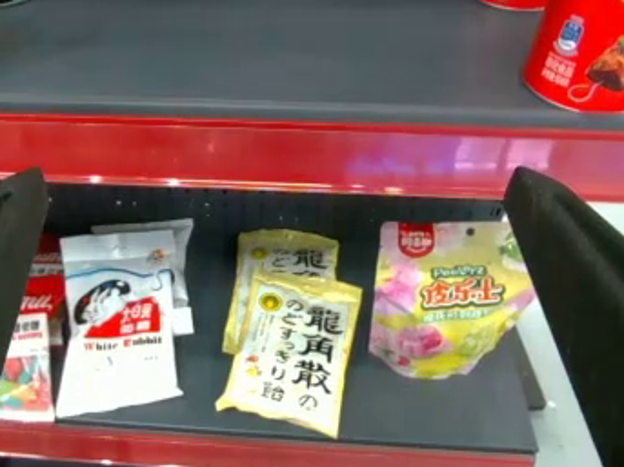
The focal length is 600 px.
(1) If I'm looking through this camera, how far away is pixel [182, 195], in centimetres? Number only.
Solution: 80.1
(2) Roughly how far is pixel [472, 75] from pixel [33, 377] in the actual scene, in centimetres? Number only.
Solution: 55.6
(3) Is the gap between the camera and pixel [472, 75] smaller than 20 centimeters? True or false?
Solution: false
